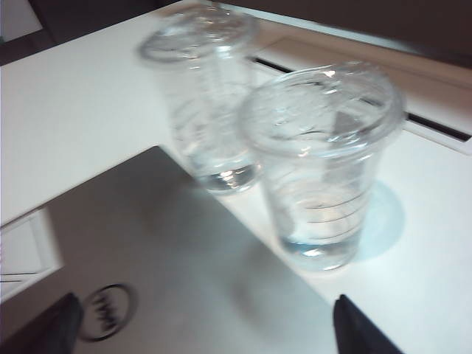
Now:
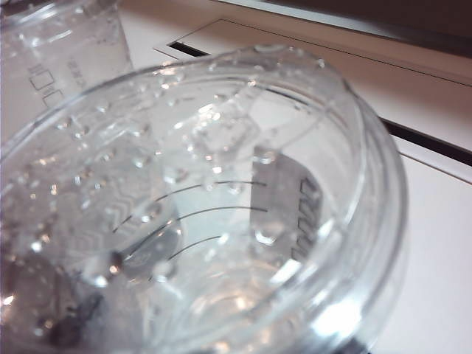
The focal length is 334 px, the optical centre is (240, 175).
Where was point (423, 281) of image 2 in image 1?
[402, 191]
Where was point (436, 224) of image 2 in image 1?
[417, 165]
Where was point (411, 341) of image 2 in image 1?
[388, 216]
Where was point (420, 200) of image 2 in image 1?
[410, 153]
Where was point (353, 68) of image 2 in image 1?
[381, 75]
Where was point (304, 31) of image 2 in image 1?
[348, 47]
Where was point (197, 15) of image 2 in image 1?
[265, 35]
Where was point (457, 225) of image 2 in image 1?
[430, 166]
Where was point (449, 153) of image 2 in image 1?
[436, 128]
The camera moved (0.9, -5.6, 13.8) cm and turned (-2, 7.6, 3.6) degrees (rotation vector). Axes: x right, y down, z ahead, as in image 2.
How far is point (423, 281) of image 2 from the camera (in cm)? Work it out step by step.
Match in image 1: (402, 191)
Lens distortion: small
With the camera's turn undone = (402, 191) rotated by (2, -7.6, -3.6) degrees = (351, 170)
Disparity in y = 170 - 281 = -111 px
Pixels from centre = 170 - 175 = -5 px
Depth = (focal length · move down - pixels from centre · move ahead) / disparity = (334 · (-5.6) - (-5) · 13.8) / (-111) = (-1870.4 - (-69)) / (-111) = -1801.4 / (-111) = 16.2 cm
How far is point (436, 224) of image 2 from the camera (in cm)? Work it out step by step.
Match in image 1: (417, 165)
Lens distortion: small
With the camera's turn undone = (417, 165) rotated by (2, -7.6, -3.6) degrees = (363, 145)
Disparity in y = 145 - 224 = -79 px
Pixels from centre = 145 - 175 = -30 px
Depth = (focal length · move down - pixels from centre · move ahead) / disparity = (334 · (-5.6) - (-30) · 13.8) / (-79) = (-1870.4 - (-414)) / (-79) = -1456.4 / (-79) = 18.4 cm
